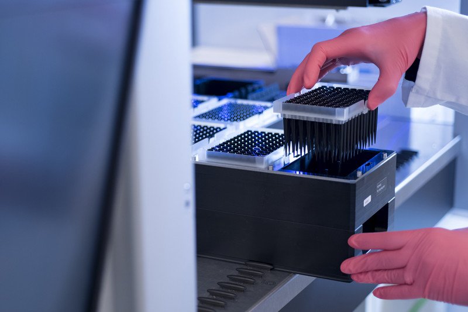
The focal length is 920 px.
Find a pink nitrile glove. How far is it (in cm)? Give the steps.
Position in the image: (367, 49)
Edge pixels: (291, 78), (424, 37)
Span in pixels = √((424 - 291)² + (78 - 37)²) = 139 px
Physical span ≈ 19.0 cm
Distance = focal length × physical span / span in pixels = 920 × 19.0 / 139 = 125.8 cm
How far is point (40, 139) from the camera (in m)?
0.751
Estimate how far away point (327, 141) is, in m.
1.109
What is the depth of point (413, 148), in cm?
159.1
